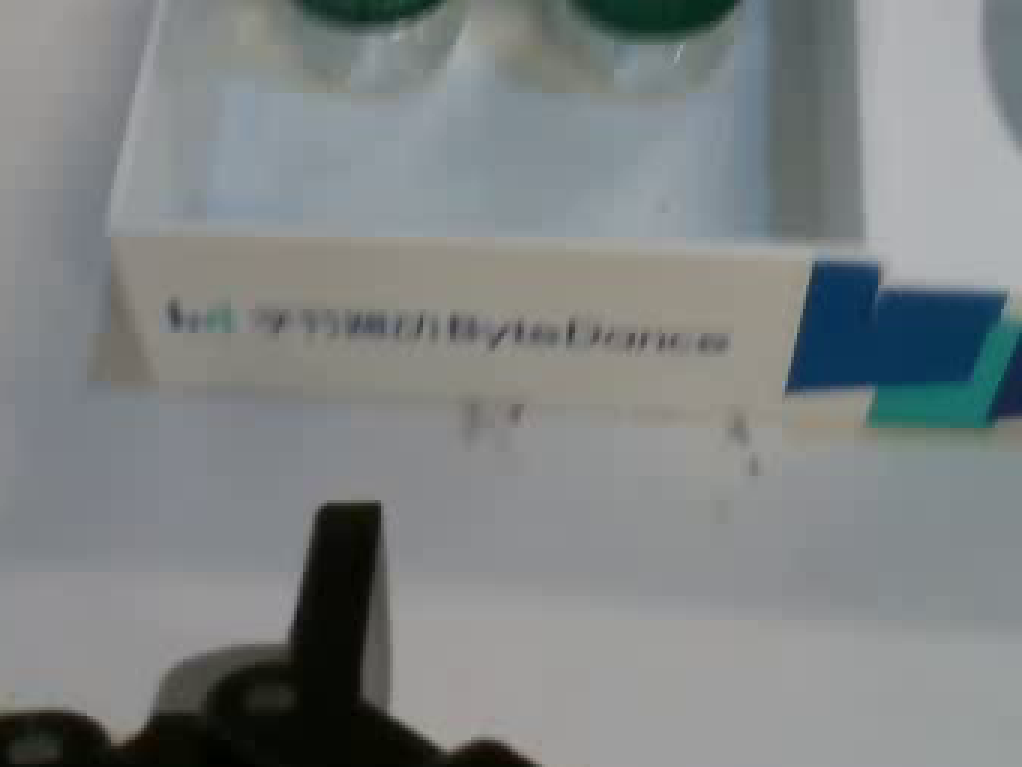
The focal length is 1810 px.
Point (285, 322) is 4 centimetres above the table.
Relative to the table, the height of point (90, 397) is 0 centimetres.
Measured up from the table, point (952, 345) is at 4 centimetres.
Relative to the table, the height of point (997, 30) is 7 centimetres.
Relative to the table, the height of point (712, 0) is 5 centimetres.
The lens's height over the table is 45 centimetres.
